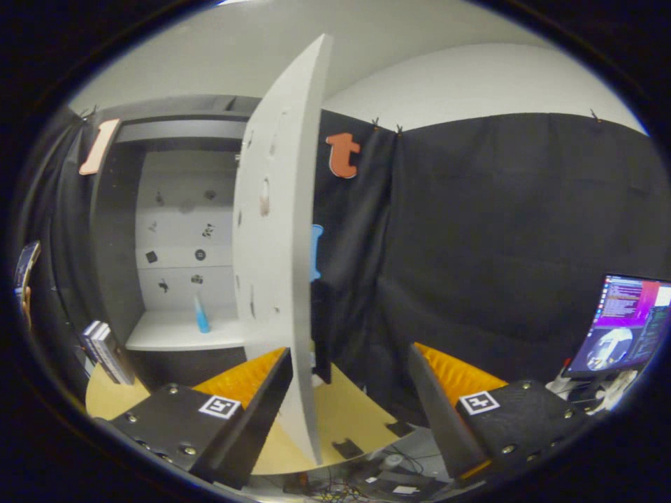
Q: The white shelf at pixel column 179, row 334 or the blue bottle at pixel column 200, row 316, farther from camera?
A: the blue bottle
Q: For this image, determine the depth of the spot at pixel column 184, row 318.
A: approx. 57.5 cm
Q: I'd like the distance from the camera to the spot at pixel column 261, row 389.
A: approx. 9.0 cm
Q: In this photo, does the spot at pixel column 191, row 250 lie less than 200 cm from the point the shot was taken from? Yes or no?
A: yes
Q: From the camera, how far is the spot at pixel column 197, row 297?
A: approx. 65.5 cm
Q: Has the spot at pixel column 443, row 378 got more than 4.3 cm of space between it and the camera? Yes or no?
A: yes
